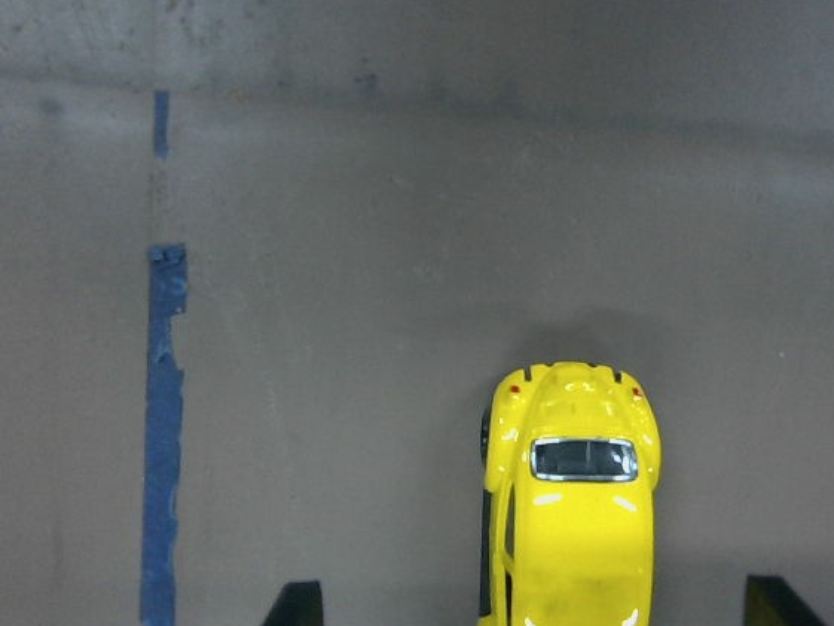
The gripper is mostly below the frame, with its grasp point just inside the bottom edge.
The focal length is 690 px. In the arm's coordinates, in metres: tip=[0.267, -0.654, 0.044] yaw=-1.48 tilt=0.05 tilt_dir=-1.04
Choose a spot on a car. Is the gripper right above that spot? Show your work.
Car: at (570, 442)
Where the gripper would land: (527, 586)
Error right in the image ≈ 0.012 m
Error up in the image ≈ 0.034 m
Image right, in the arm's axes = (cos(yaw), sin(yaw)) = (cos(-1.48), sin(-1.48)) = (0.091, -0.996)
Image up, in the arm's axes = (-sin(yaw), cos(yaw)) = (0.996, 0.091)
Move = error right × image right + error up × image up = 0.012 × (0.091, -0.996) + 0.034 × (0.996, 0.091) = (0.035, -0.009) m
New position = tip + move = (0.267, -0.654) + (0.035, -0.009) = (0.302, -0.663) m
Distance to move = √(0.035² + (-0.009)²) = 0.036 m
Lined up (within 0.02 m)? 0.036 ≥ 0.02, so no
